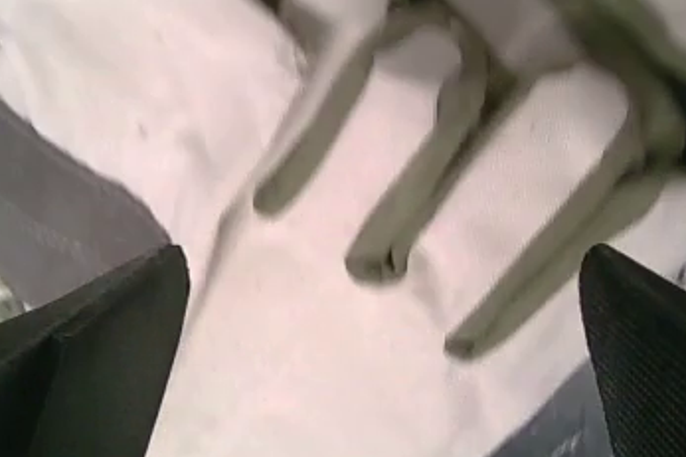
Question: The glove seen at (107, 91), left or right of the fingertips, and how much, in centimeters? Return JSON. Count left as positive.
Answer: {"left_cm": 9.2}

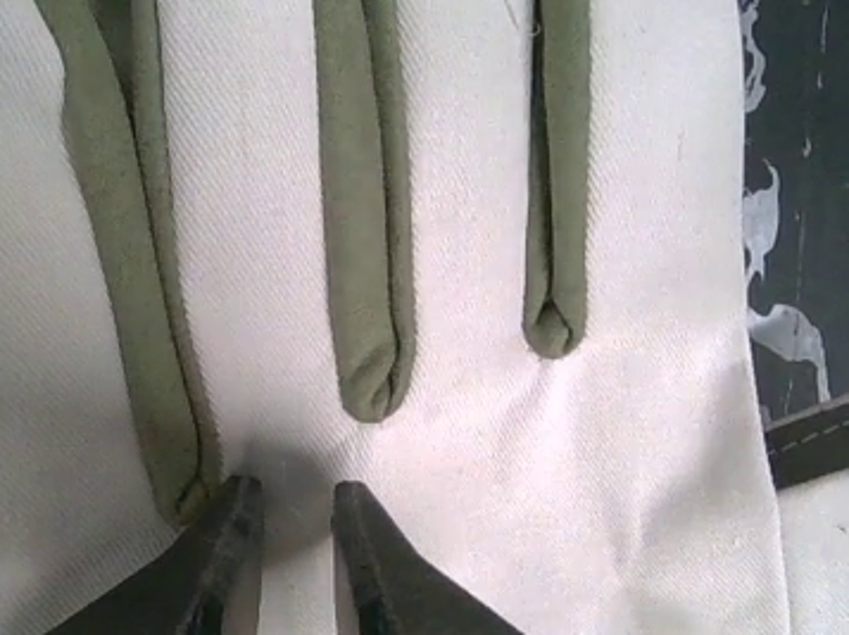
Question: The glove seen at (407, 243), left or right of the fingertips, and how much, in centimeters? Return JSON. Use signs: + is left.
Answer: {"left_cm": -1.7}

